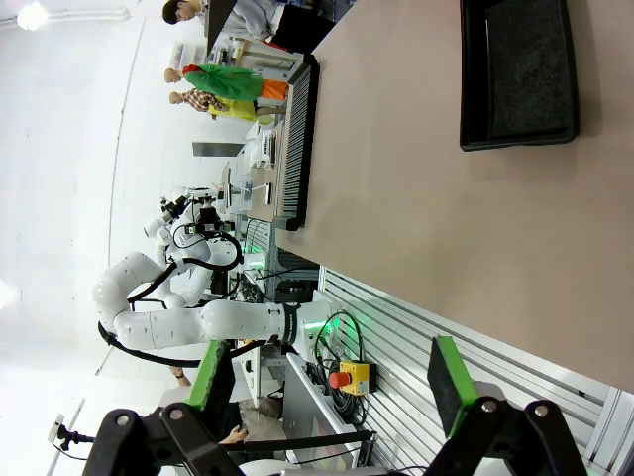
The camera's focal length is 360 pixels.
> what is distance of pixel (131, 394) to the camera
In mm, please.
Approximately 3898 millimetres.
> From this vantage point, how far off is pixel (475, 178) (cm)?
Pixel (475, 178) sits about 35 centimetres away.
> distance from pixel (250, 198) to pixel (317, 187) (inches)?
Somewhere around 80 inches.
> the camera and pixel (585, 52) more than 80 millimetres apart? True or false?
True.
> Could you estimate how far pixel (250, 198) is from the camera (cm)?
I'd estimate 279 centimetres.
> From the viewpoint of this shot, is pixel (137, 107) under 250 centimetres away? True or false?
False.
